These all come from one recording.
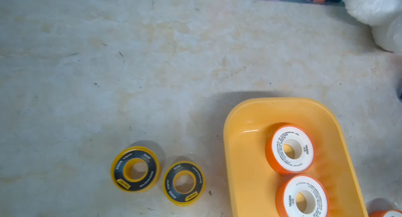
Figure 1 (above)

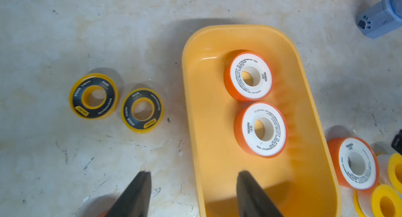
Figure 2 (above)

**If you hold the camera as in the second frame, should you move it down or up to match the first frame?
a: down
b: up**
b

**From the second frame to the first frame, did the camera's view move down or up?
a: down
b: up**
b

